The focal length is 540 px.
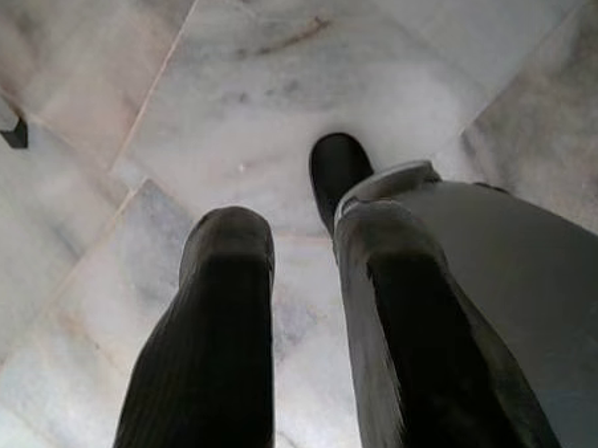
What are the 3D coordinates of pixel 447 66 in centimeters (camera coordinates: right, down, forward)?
(16.0, -17.0, 58.4)

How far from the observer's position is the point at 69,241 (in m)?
0.639

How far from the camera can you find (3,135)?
0.601 meters

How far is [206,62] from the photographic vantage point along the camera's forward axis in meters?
0.597

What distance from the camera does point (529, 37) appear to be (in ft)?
1.885

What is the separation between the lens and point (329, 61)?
23.18 inches

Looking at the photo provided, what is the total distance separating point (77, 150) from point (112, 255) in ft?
0.431

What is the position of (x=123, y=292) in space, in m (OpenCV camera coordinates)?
(-0.212, 0.083, 0.645)

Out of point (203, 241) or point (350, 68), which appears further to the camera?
point (350, 68)

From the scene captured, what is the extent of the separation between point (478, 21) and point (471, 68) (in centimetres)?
4.9

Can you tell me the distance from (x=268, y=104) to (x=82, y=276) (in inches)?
12.06

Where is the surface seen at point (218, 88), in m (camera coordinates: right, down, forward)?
(-0.092, -0.154, 0.600)

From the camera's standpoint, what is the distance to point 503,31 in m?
0.575

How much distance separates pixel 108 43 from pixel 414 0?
346mm

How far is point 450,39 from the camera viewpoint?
57.9 cm

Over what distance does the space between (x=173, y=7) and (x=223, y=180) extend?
0.204 m

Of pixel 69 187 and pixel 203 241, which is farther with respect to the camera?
pixel 69 187

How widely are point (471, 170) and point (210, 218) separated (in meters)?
0.547

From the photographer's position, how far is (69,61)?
60.5cm

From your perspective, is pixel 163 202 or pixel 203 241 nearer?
pixel 203 241

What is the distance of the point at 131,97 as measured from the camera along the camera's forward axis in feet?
1.993
